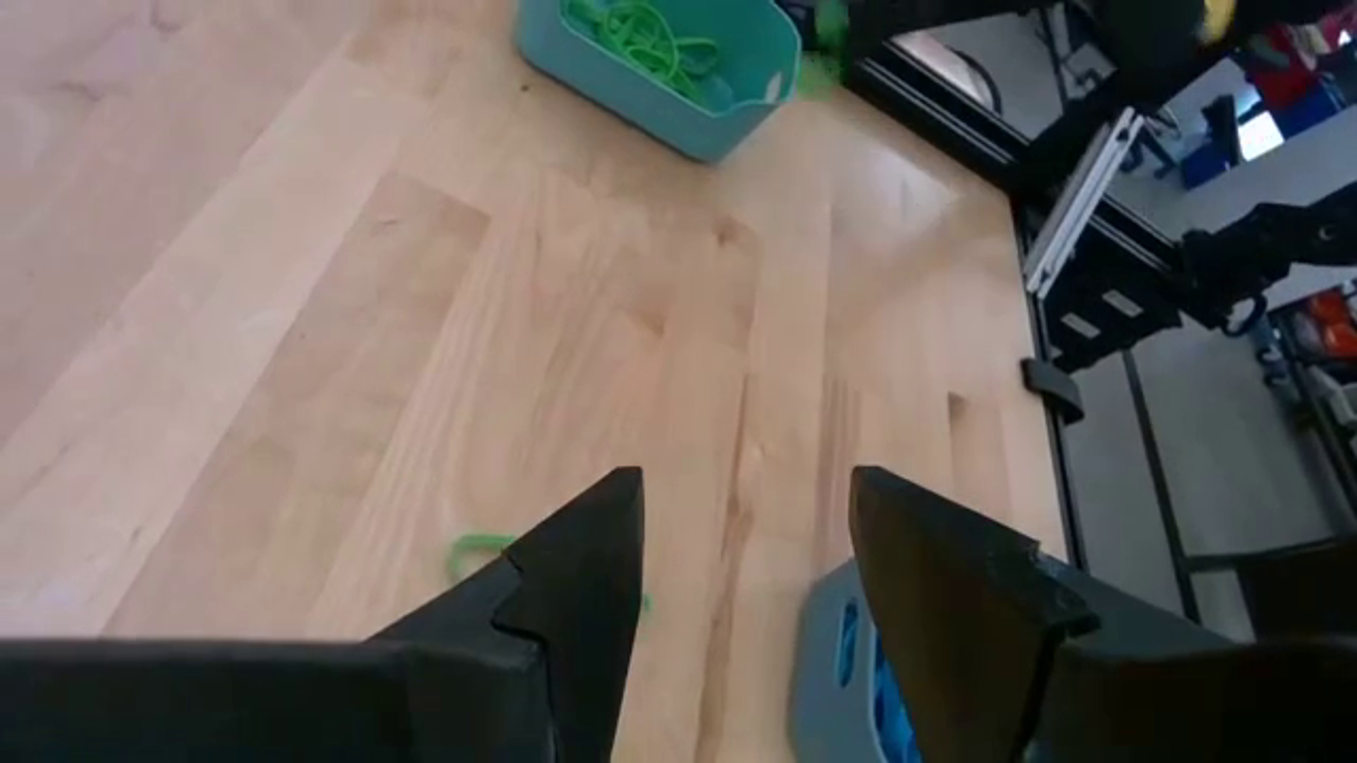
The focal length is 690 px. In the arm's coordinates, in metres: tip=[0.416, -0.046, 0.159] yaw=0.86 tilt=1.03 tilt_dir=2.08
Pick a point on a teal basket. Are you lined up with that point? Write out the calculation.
Teal basket: at (705, 128)
Going straight down, the gripper lands at: (478, 682)
Error right in the picture ≈ 0.063 m
Error up in the picture ≈ 0.279 m
Picture right, in the arm's axes = (cos(yaw), sin(yaw)) = (cos(0.86), sin(0.86)) = (0.652, 0.758)
Picture up, in the arm's axes = (-sin(yaw), cos(yaw)) = (-0.758, 0.652)
Move = error right · picture right + error up · picture up = 0.063 · (0.652, 0.758) + 0.279 · (-0.758, 0.652) = (-0.170, 0.230) m
Target = tip + move = (0.416, -0.046) + (-0.170, 0.230) = (0.246, 0.184) m
Distance to move = √((-0.170)² + 0.230²) = 0.286 m
Lined up (within 0.02 m)? 0.286 ≥ 0.02, so no
